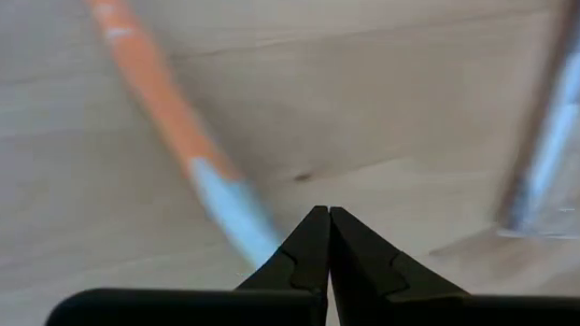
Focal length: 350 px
closest to cam between pixel <314, 246> and pixel <358, 73>?
pixel <314, 246>
Distance from camera to the orange-and-white slim toothbrush seen at <167, 115>: does it exceed 8 centimetres?
yes
Depth-wise, pixel <398, 119> or pixel <0, 28>: which comes first?
pixel <0, 28>
